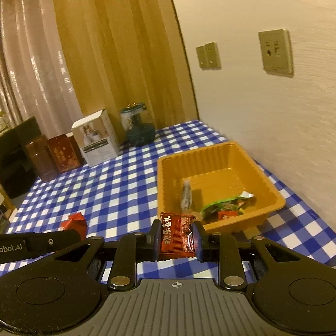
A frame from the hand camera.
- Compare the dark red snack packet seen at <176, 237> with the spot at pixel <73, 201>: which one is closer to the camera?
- The dark red snack packet seen at <176, 237>
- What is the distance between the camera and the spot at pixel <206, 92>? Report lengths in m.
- About 0.695 metres
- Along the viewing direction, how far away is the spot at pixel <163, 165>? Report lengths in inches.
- About 18.8 inches
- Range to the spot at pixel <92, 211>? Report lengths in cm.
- About 49.0 centimetres
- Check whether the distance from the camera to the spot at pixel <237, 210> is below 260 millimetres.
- No
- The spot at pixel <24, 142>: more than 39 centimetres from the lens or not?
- Yes
